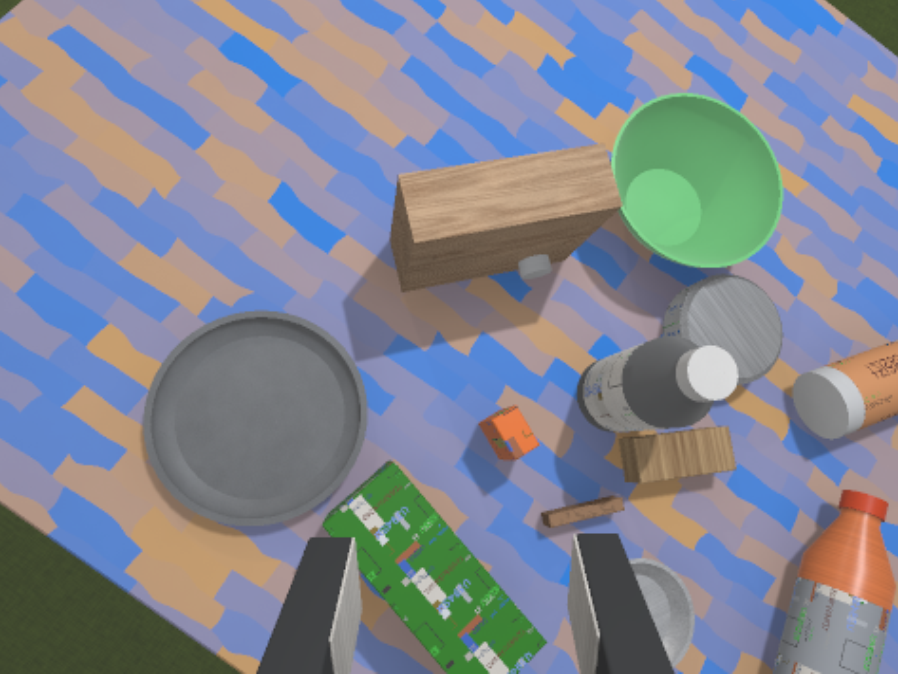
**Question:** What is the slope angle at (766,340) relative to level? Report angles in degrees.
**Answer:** 0

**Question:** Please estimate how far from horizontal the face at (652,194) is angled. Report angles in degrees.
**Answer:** 0

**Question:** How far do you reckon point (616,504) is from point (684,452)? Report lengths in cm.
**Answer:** 6

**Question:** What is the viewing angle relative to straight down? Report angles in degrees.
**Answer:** 13

